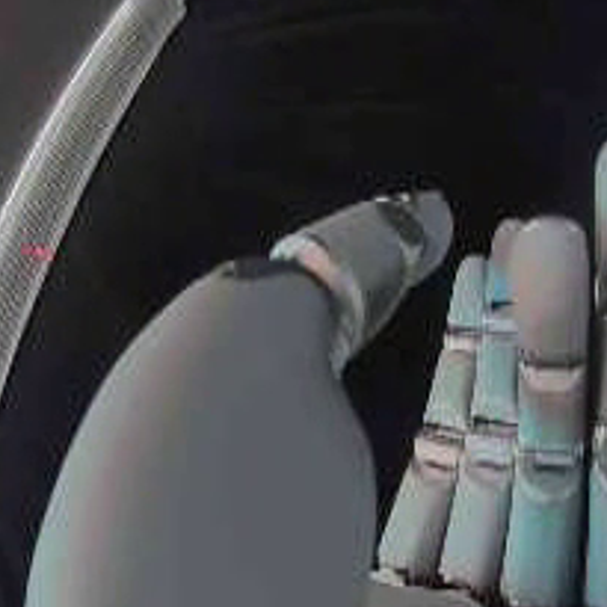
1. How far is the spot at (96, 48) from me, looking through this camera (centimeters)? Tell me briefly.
Estimated at 175 centimeters.
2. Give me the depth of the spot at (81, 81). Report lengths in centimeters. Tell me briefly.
Somewhere near 170 centimeters.
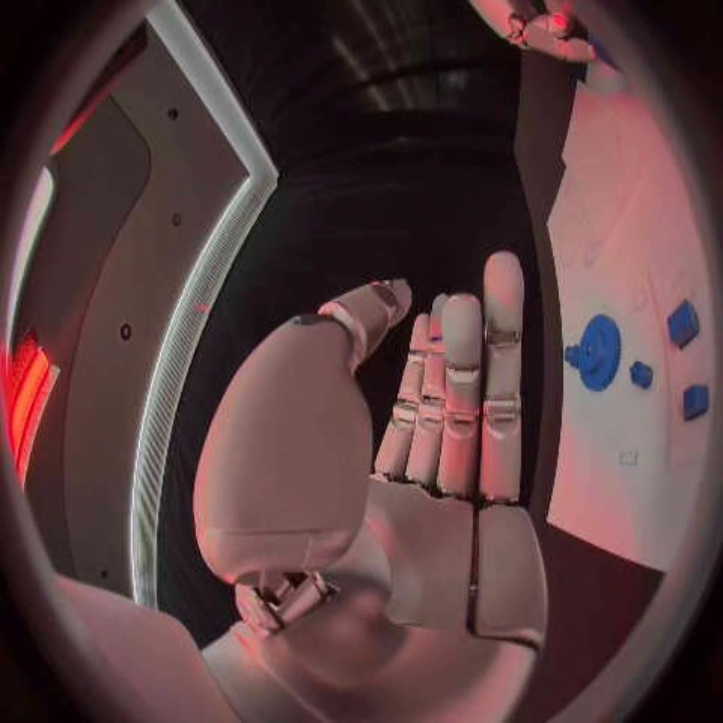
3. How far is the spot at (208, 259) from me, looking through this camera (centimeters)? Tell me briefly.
Estimated at 139 centimeters.
